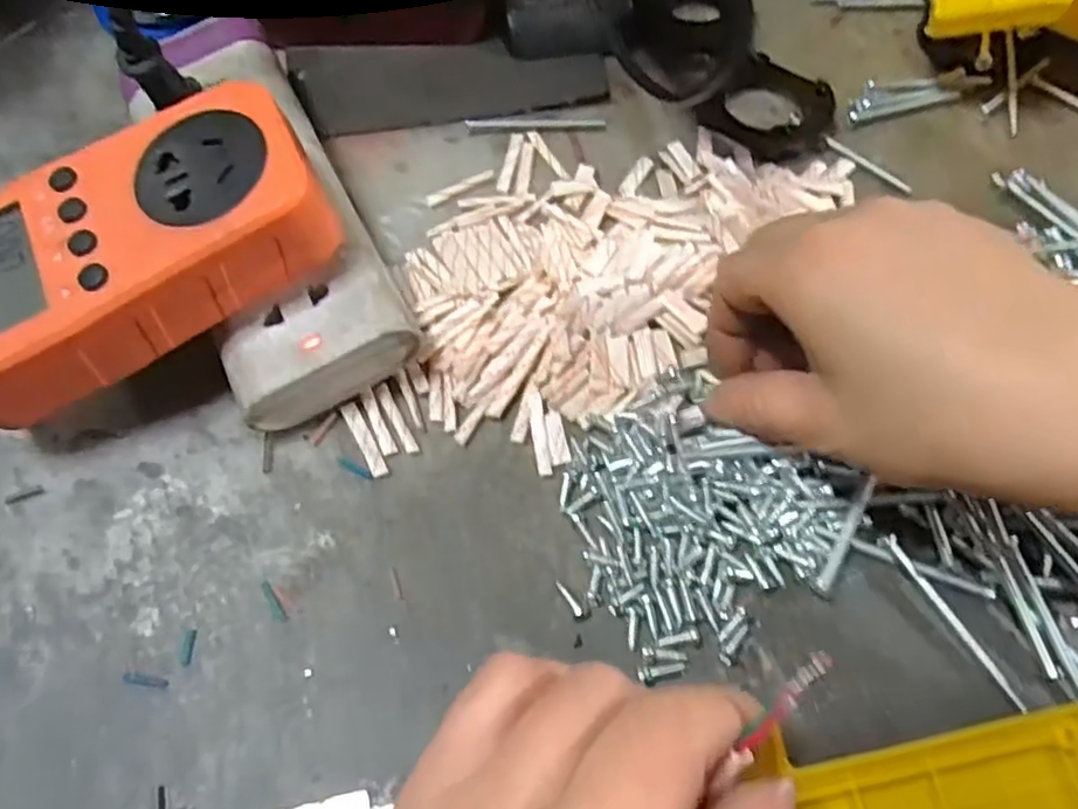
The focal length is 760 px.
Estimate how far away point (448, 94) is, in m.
0.344
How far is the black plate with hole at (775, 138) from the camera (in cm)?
33.8
